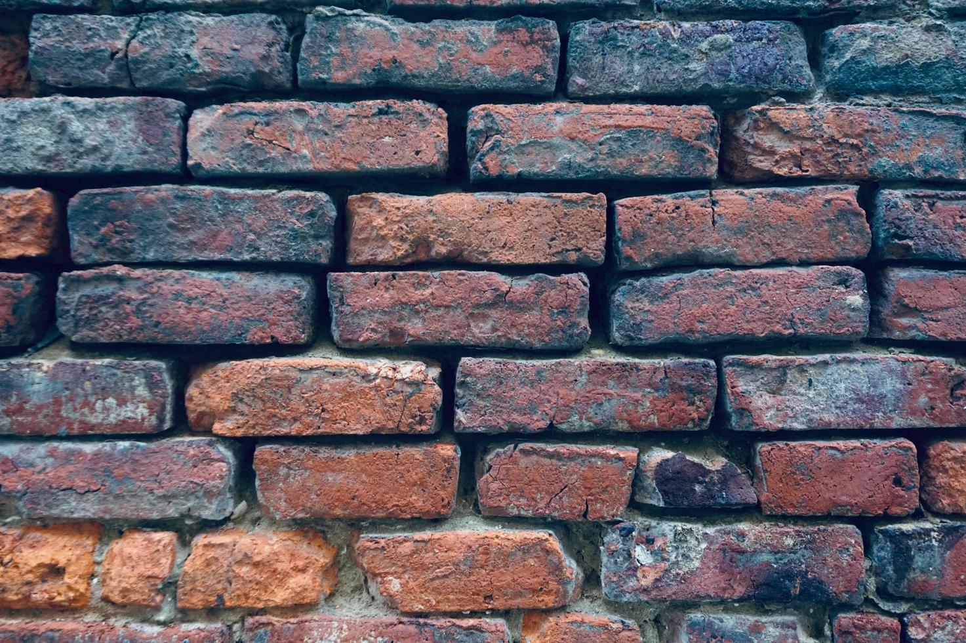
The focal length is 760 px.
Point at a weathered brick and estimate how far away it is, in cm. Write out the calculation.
Pixel: (200, 224)
Edges: (69, 224), (333, 226)
Size in pixels = √((333 - 69)² + (226 - 224)²) = 264 px
Actual size ≈ 22.0 cm
Depth = focal length × actual size / size in pixels = 760 × 22.0 / 264 = 63.3 cm
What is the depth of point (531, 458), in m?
0.628
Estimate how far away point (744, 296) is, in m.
0.627
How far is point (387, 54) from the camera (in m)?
0.631
